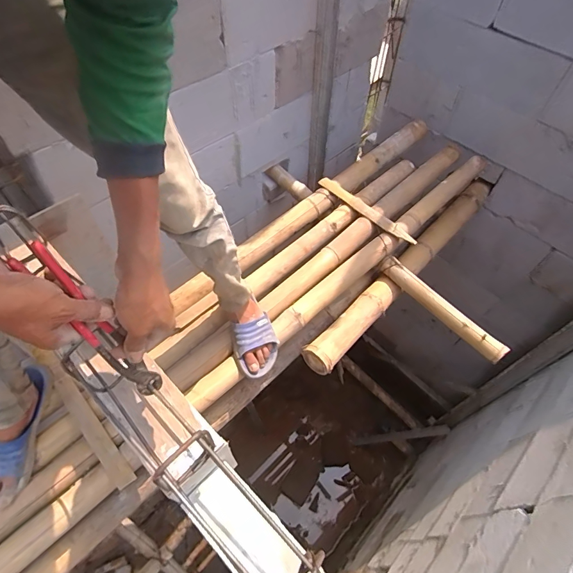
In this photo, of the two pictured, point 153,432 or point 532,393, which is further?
point 532,393

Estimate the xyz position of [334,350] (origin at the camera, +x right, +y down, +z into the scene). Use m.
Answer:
(0.142, 0.192, 1.108)

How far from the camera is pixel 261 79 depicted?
1168mm

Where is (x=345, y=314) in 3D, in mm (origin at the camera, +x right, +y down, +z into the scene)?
(189, 89, 1184)

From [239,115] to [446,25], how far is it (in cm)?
85.4

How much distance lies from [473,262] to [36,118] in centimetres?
178.7

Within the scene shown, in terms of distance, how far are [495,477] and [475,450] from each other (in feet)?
1.851

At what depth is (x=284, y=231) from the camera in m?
1.232

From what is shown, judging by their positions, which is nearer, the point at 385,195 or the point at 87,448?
the point at 87,448

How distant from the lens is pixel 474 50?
132.2 centimetres

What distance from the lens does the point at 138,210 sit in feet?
1.313

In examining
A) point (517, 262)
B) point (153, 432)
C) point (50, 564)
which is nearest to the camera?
point (153, 432)

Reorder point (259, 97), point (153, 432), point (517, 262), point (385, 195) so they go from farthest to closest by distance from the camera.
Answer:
point (517, 262), point (385, 195), point (259, 97), point (153, 432)

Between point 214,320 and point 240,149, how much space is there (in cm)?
62.4

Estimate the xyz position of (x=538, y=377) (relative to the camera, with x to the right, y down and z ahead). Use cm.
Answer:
(98.4, 35.6, 144.8)

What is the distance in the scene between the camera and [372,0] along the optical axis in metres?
1.264

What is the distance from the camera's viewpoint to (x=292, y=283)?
113.1cm

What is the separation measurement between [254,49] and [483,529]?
1.436m

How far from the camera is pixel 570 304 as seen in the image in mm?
1513

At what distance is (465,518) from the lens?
1.057 metres

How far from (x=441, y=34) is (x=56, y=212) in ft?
4.792

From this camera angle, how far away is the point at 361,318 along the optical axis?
118.1 cm

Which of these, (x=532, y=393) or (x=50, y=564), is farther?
(x=532, y=393)
